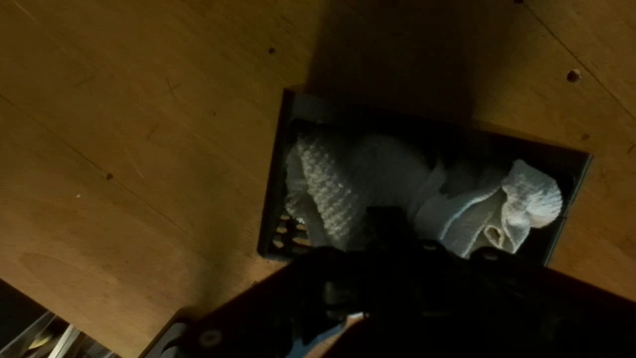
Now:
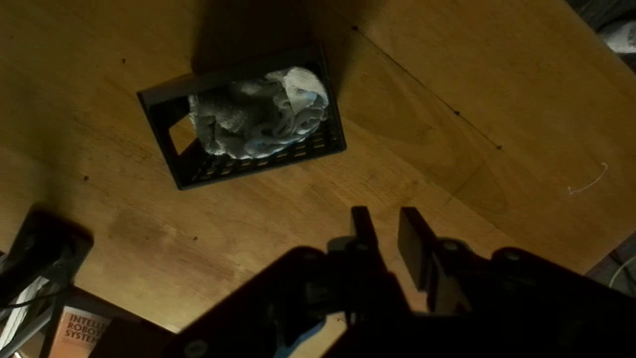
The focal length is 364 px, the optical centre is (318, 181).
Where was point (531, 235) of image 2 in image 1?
out of view
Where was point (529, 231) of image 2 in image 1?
out of view
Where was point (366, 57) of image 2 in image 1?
out of view
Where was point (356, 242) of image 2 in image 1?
on the gripper
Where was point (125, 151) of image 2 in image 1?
hidden
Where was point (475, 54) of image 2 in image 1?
out of view
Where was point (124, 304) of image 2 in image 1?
out of view
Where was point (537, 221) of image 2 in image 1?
out of view
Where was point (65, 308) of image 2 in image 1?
out of view
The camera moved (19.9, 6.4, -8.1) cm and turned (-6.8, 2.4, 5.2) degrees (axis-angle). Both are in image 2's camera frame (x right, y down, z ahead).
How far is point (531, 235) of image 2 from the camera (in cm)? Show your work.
Same point in image 1: out of view, so can't triangulate
Depth ≈ 46.4 cm
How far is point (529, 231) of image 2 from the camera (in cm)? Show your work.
Same point in image 1: out of view, so can't triangulate
Depth ≈ 46.1 cm
